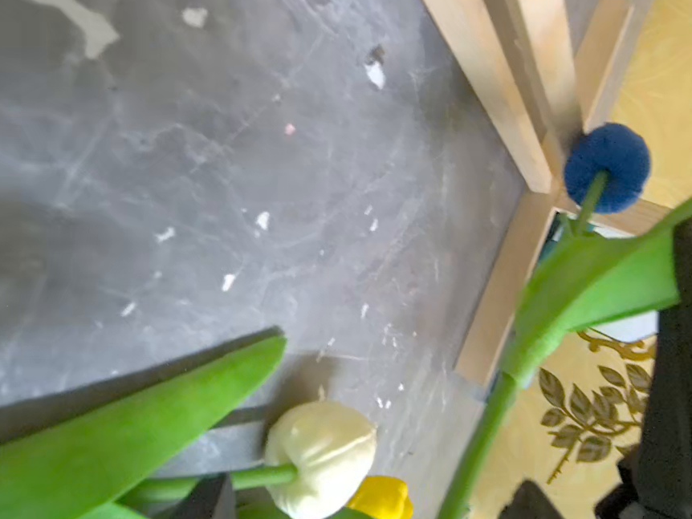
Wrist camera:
- Depth of the yellow flower at column 384, row 499 from the viewer? Measure in centimeters. Roughly is fine.
- about 24 centimetres
- At what distance from the camera does the cream flower at column 319, row 435 appear? Measure in centimeters. Roughly is fine.
- about 17 centimetres
- Tell me the width of the cream flower at column 319, row 435 in the real world. Measure in centimeters. Roughly is fine.
- about 3 centimetres
- Tell me how far it is between the yellow flower at column 384, row 499 and the cream flower at column 319, row 435. Measure in centimeters. Roughly is fine.
- about 9 centimetres
